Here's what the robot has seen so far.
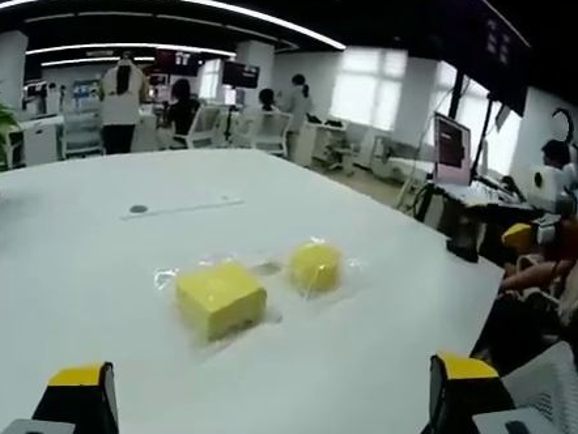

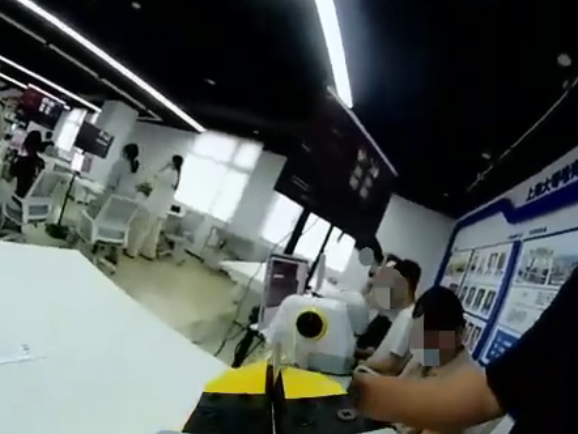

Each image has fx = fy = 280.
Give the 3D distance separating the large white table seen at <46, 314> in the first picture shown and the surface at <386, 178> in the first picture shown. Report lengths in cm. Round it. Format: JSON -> {"estimate_cm": 508}
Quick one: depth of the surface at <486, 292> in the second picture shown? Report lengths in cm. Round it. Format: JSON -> {"estimate_cm": 212}
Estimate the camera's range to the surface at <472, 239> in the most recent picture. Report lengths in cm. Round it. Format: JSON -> {"estimate_cm": 305}
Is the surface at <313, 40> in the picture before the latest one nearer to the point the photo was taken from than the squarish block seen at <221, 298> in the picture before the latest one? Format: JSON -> {"estimate": false}
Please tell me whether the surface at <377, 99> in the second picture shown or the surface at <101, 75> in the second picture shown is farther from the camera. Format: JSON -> {"estimate": "surface at <101, 75> in the second picture shown"}
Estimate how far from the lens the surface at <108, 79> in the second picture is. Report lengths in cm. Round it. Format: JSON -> {"estimate_cm": 414}
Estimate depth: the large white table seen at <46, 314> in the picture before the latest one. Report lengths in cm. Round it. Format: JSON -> {"estimate_cm": 22}
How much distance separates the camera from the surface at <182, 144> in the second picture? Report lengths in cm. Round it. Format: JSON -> {"estimate_cm": 557}
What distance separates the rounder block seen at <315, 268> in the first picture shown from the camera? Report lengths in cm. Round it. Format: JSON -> {"estimate_cm": 39}
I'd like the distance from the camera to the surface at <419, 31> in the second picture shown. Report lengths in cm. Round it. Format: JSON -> {"estimate_cm": 152}
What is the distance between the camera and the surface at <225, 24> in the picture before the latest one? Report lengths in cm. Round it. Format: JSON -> {"estimate_cm": 462}
